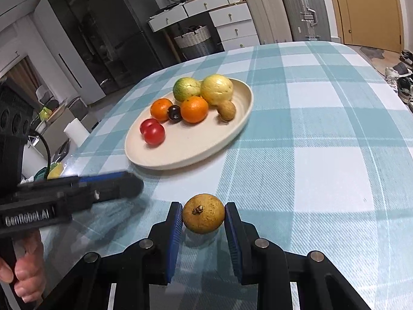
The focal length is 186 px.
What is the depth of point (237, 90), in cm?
27.1
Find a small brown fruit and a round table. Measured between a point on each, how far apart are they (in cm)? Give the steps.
Small brown fruit: at (226, 110), depth ≈ 23.3 cm
Round table: at (329, 135), depth ≈ 17.1 cm
Difference in the image plane ≈ 11.7 cm
Depth difference = 23.3 - 17.1 = 6.2 cm
Total distance = √(difference in the image plane² + depth difference²) = √(11.7² + 6.2²) = 13.2 cm
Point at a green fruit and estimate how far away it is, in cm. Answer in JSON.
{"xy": [186, 88], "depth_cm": 28.4}
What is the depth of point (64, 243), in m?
0.213
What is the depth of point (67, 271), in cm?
17.6
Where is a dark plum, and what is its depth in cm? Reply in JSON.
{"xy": [174, 112], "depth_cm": 28.0}
